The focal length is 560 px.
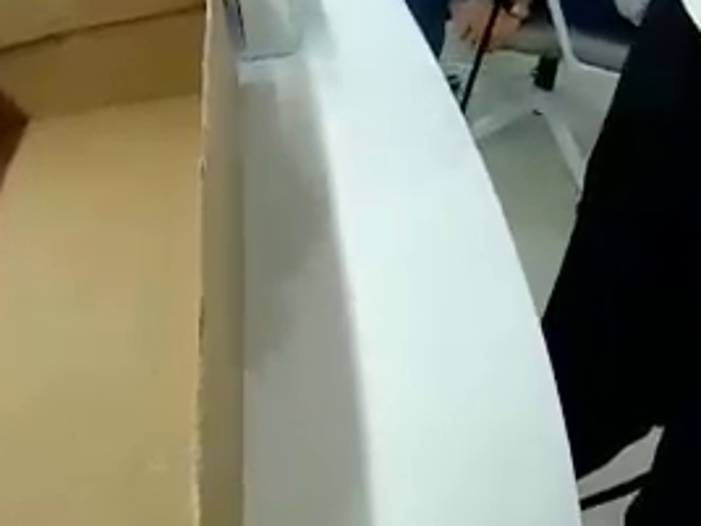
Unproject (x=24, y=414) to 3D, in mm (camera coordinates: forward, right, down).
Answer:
(165, -113, 53)

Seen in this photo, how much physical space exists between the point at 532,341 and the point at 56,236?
199mm

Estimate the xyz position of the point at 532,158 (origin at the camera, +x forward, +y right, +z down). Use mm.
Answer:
(1373, 481, -274)

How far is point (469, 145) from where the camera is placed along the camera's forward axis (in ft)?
0.843

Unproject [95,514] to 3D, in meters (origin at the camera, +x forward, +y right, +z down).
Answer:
(0.147, -0.077, 0.079)

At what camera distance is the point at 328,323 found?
197mm

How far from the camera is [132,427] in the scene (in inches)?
6.53

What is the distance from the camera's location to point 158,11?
23.5cm

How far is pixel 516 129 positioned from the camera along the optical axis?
143.2 centimetres

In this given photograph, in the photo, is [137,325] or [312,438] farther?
[137,325]

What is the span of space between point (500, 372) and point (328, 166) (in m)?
0.117

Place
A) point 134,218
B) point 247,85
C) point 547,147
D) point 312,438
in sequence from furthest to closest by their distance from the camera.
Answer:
point 547,147, point 247,85, point 134,218, point 312,438

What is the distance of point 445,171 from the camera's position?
24.6cm

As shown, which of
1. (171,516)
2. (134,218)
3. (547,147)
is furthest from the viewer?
(547,147)

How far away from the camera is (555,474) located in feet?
0.541

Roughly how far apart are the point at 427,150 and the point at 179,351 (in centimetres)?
14.5

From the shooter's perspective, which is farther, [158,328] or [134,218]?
[134,218]

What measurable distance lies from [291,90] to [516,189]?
1121 millimetres

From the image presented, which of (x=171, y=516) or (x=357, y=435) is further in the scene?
(x=357, y=435)

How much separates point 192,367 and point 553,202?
4.110 feet

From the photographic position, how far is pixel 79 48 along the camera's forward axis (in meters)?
0.243

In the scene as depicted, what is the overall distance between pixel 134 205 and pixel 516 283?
0.163m

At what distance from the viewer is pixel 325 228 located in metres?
0.223
